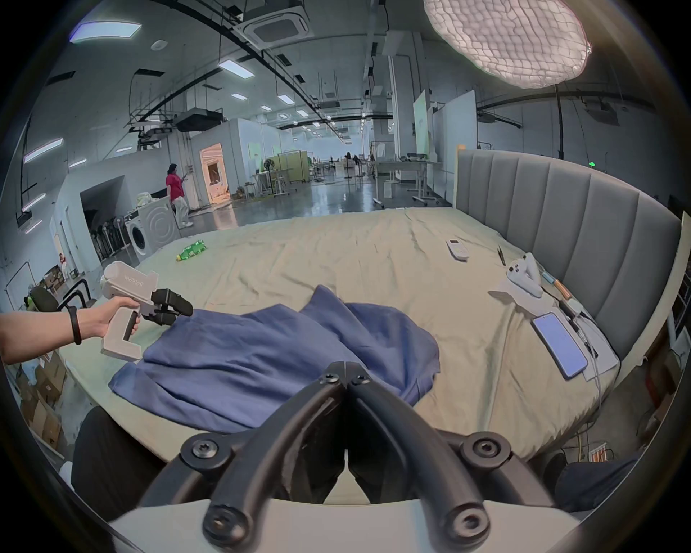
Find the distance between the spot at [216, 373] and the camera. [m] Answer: That's 0.286 meters.
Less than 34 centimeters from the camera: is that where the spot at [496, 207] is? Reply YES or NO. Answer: NO
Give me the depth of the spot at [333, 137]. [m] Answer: Around 6.143 meters.
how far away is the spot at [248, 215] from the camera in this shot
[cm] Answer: Roughly 386.6 centimeters from the viewpoint.
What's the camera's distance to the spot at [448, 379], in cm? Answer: The spot at [448, 379] sits about 26.2 centimeters away.
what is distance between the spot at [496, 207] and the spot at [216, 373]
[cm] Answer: About 104.7 centimeters.
